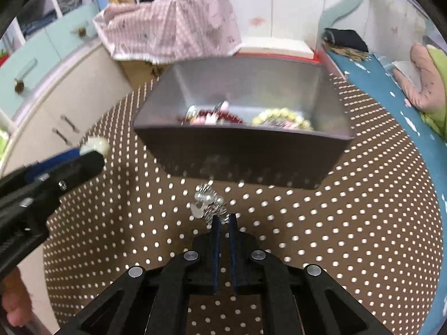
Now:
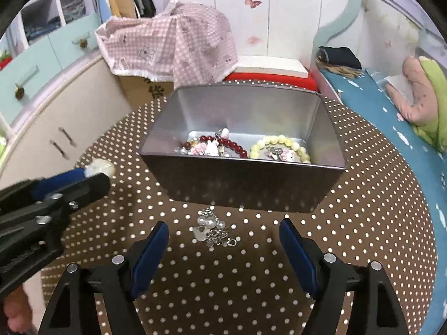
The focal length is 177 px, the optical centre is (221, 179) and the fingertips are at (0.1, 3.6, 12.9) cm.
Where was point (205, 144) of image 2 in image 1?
[204, 118]
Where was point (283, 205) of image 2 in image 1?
[286, 181]
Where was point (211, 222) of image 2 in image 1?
[208, 198]
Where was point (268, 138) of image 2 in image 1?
[270, 111]
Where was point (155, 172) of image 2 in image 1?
[150, 146]
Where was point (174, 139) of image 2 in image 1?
[173, 115]
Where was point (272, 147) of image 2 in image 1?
[274, 120]
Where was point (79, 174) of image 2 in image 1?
[72, 154]
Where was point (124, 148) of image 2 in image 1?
[123, 128]
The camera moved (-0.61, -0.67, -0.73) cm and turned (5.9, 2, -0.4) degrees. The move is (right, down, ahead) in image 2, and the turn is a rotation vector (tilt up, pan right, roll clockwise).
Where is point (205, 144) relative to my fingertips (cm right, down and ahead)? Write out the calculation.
Same point in image 1: (204, 118)
Lens distortion: small
With the camera's turn undone = (204, 118) rotated by (-5.9, -2, 0.4) degrees = (199, 137)
Parallax in y = 137 - 144 = -7 px, too small to triangulate
Estimated depth: about 19.7 cm
Right of the camera = (x - centre x) * depth / focal length = (205 - 221) * 19.7 / 177 = -1.8 cm
Down from the camera = (y - centre y) * depth / focal length = (144 - 179) * 19.7 / 177 = -3.9 cm
From the fingertips = (right, down, depth) - fingertips = (-1.8, -3.9, 19.7) - (0.1, 3.6, 12.9) = (-1.9, -7.5, 6.8) cm
Between the fingers? no
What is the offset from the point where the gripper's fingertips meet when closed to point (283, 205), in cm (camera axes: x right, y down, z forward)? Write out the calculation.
Same point in image 1: (286, 181)
Lens distortion: small
With the camera's turn undone = (286, 181) rotated by (-5.9, -2, 0.4) degrees = (279, 200)
Parallax in y = 200 - 205 = -5 px, too small to triangulate
Estimated depth: about 14.3 cm
Right of the camera: about 5.3 cm
Down from the camera: about 2.3 cm
From the fingertips = (right, down, depth) - fingertips = (5.3, 2.3, 14.3) - (0.1, 3.6, 12.9) = (5.2, -1.3, 1.4) cm
Between the fingers? no
